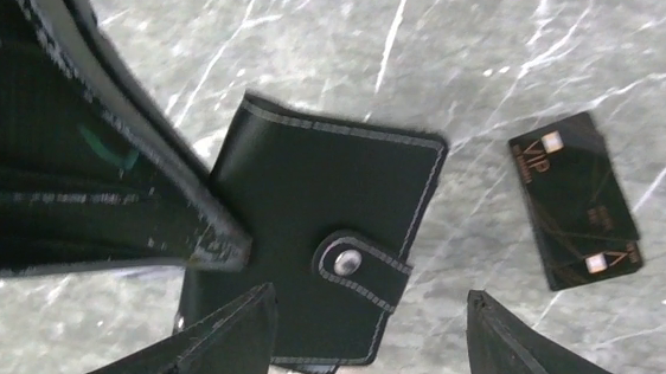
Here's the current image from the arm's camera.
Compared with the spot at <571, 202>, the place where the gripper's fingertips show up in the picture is lower.
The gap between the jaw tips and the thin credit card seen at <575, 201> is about 21 centimetres.
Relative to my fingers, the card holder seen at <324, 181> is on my left.
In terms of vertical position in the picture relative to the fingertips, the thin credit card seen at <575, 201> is further up.
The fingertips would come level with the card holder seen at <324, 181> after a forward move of 4 centimetres.
